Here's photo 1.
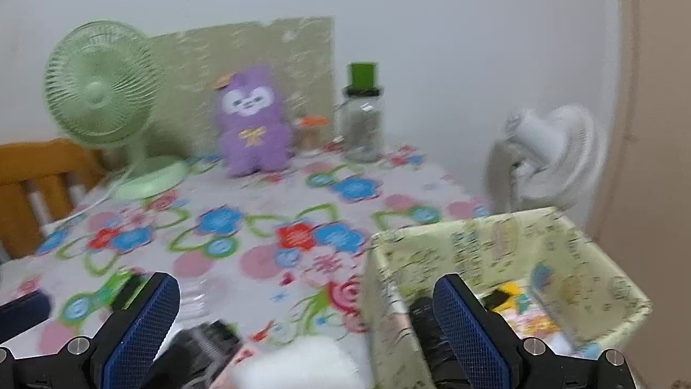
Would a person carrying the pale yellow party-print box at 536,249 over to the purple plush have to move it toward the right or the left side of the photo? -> left
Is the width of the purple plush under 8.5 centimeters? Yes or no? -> No.
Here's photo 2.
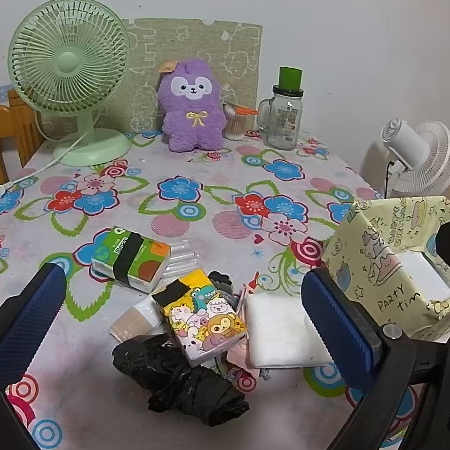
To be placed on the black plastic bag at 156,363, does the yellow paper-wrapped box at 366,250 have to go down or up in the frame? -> down
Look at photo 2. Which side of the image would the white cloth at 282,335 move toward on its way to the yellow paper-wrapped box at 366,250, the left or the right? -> right
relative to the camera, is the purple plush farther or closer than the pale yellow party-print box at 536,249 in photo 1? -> farther
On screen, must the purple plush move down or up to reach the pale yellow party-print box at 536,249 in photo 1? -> down
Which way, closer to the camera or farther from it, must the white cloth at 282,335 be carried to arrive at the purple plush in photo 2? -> farther
